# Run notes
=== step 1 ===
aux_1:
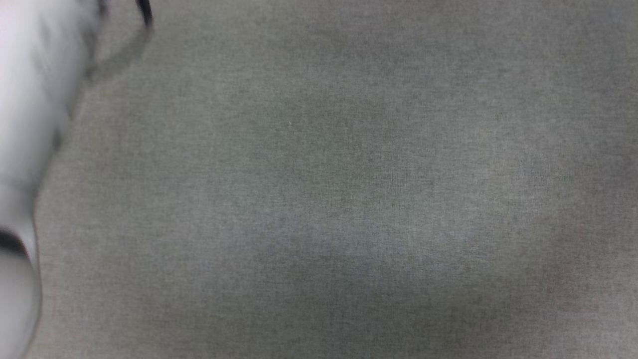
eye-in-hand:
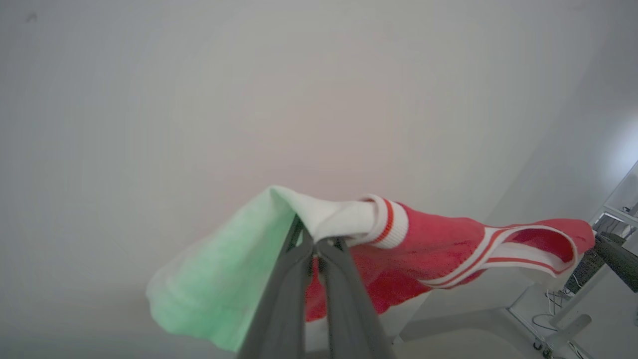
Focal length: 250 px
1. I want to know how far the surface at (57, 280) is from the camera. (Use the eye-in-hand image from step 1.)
27.5cm
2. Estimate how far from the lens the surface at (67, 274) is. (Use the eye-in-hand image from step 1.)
27.5cm
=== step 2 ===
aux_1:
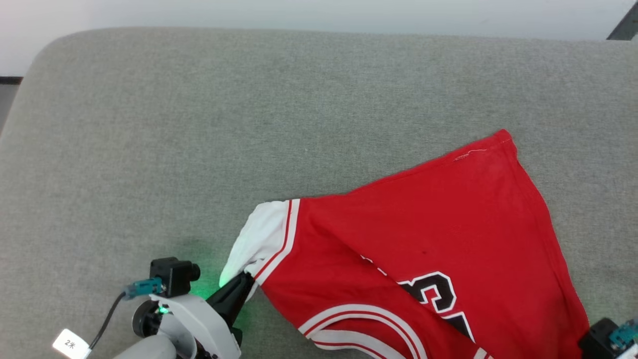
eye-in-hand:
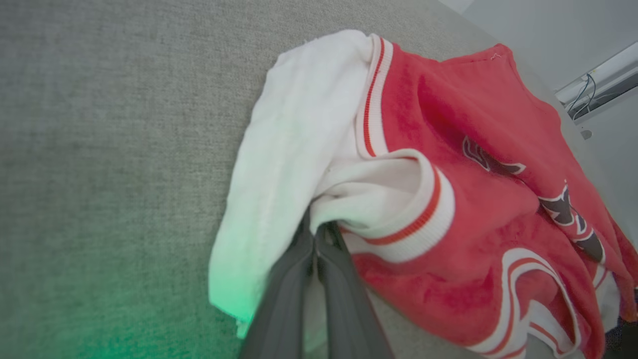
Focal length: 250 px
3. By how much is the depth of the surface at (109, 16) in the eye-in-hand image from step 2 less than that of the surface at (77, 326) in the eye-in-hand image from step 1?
19.0cm
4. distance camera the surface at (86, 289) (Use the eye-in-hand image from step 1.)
28.7cm
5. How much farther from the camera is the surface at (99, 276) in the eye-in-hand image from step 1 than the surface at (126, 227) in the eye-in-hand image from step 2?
20.1cm
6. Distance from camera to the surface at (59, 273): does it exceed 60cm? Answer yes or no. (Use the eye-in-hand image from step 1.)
no
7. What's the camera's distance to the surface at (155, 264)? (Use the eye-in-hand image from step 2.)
8.4cm
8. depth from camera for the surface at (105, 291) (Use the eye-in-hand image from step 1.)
29.5cm
